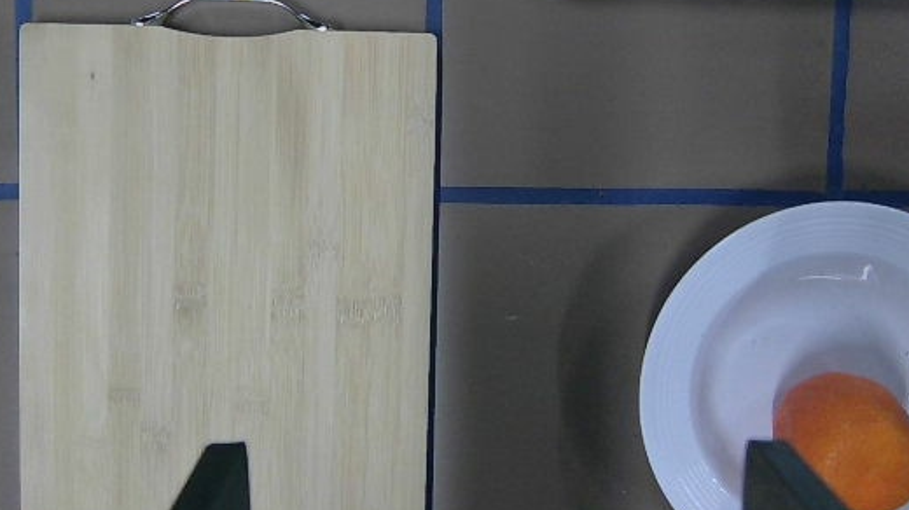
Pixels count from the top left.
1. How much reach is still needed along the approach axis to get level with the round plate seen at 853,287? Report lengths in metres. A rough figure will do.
Roughly 0.31 metres ahead of the tips.
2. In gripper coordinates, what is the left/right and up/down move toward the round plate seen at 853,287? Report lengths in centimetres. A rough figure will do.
You'd move 24 centimetres right and 4 centimetres down.
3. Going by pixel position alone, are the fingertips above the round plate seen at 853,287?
No.
